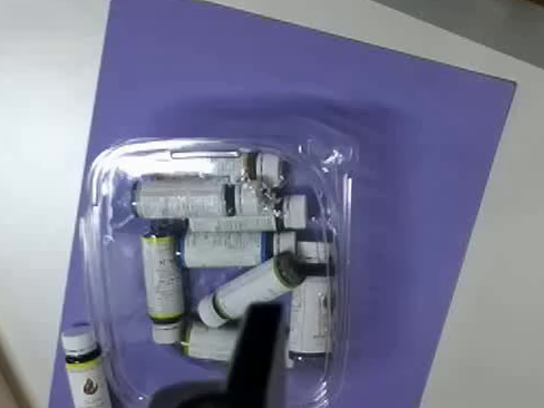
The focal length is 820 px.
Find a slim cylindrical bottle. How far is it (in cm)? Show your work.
Position in the image: (159, 251)
Edges: (157, 228), (170, 343)
Apparent span = √((170 - 157)² + (343 - 228)²) = 116 px
Actual span ≈ 8.0 cm
Depth = focal length × actual span / apparent span = 820 × 8.0 / 116 = 56.6 cm
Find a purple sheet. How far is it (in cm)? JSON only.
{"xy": [210, 65], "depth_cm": 51.7}
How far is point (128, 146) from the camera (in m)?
0.532
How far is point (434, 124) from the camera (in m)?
0.524
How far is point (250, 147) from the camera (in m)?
0.523
